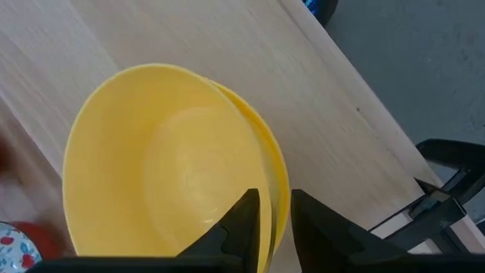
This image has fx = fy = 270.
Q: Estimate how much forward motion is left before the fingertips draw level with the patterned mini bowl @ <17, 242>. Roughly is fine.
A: Around 20 cm to go.
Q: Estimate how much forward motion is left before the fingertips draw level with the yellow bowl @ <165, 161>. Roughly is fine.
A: Around 5 cm to go.
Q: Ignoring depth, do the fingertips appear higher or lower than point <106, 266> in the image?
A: In the image, the fingertips appear higher than point <106, 266>.
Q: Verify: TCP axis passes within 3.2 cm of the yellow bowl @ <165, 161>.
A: no
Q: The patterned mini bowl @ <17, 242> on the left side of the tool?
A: yes
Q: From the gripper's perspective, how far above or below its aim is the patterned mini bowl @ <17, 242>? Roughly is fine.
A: 18 cm down.
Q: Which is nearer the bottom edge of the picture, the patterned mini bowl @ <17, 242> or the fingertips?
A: The patterned mini bowl @ <17, 242> is closer to the bottom edge than the fingertips.
